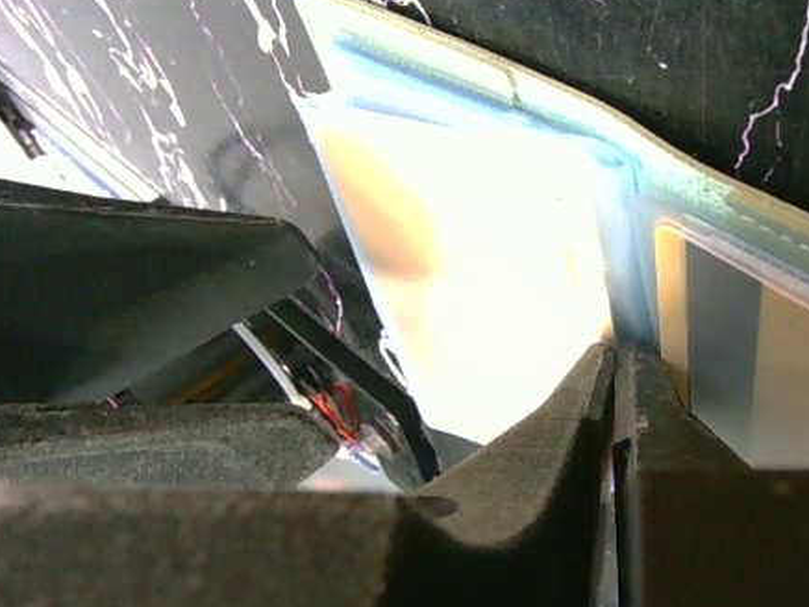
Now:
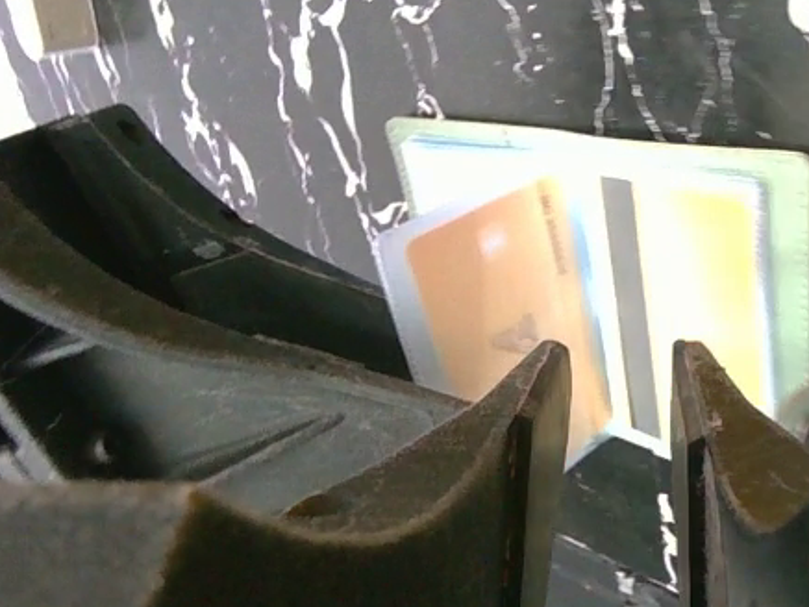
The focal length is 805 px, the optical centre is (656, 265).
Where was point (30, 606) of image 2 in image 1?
on the gripper
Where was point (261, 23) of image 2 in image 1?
out of view
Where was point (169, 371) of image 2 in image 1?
out of view
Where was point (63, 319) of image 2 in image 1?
out of view
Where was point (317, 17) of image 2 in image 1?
out of view
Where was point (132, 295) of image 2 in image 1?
out of view
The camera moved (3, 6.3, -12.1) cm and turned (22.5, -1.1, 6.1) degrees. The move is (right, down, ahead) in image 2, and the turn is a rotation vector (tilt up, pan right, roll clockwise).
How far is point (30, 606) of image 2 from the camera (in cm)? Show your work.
Same point in image 1: it moves with the camera, so can't triangulate
Depth ~ 3.0 cm
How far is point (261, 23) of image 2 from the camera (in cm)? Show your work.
Same point in image 1: out of view, so can't triangulate
Depth ~ 30.8 cm
